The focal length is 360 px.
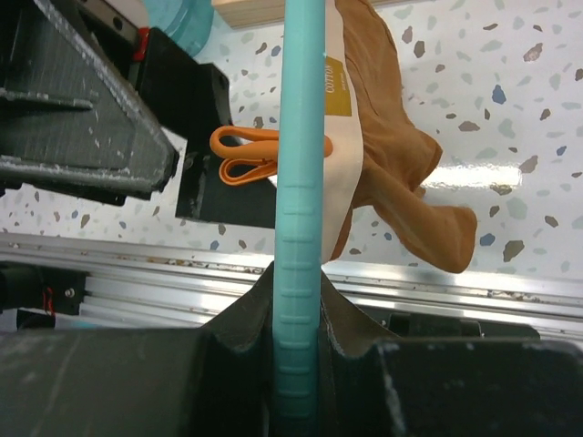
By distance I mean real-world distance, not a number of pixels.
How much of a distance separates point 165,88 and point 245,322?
0.570 feet

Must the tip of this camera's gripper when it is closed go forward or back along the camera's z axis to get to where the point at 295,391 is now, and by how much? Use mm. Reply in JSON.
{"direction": "back", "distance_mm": 69}

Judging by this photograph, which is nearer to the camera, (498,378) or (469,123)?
(498,378)

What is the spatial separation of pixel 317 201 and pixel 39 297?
0.64 meters

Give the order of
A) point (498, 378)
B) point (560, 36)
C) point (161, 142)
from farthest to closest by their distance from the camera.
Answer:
1. point (560, 36)
2. point (161, 142)
3. point (498, 378)

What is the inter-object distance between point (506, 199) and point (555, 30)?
182 mm

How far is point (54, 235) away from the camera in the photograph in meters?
0.59

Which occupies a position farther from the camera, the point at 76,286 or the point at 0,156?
the point at 76,286

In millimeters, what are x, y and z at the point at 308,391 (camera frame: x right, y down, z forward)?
(2, 38, 81)

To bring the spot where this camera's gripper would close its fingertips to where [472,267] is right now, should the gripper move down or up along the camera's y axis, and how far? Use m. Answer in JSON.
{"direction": "down", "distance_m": 0.028}

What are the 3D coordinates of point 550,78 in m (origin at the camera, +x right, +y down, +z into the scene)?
(0.261, -0.150, 0.366)

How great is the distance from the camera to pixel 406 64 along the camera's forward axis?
0.42m

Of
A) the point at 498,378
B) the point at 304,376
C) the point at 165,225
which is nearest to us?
the point at 498,378

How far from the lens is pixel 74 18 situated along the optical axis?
118 mm

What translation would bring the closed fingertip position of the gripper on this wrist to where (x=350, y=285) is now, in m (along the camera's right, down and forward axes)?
(0.062, 0.054, 0.273)

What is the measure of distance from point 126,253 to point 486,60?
21.20 inches

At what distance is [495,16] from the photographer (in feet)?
1.27

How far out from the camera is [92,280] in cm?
55.3

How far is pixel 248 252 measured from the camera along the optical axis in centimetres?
46.9

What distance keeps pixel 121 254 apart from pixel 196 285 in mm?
144

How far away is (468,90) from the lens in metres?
0.39

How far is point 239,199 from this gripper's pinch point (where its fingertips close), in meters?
0.07

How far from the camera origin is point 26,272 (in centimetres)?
54.8

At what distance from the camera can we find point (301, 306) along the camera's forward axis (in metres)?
0.08

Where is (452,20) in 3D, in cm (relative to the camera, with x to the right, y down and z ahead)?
(17.5, -23.2, 40.3)

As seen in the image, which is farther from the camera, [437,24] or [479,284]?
[437,24]

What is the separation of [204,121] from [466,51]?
1.078ft
